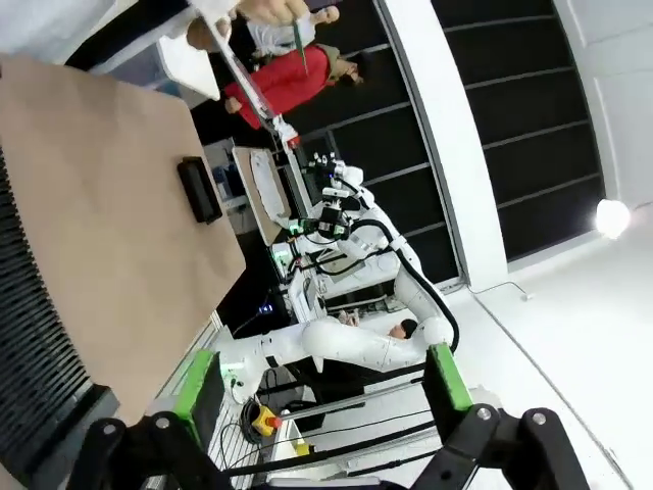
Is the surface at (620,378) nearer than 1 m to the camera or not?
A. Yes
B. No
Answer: B
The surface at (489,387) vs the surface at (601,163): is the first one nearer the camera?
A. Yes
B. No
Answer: A
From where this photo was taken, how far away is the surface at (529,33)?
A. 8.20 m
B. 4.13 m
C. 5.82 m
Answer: B
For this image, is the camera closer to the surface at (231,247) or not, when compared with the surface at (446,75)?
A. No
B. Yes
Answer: B
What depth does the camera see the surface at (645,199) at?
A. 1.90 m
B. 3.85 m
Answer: B
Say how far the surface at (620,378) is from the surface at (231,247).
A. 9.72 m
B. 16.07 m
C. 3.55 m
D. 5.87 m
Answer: C
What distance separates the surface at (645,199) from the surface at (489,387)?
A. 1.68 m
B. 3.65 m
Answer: B
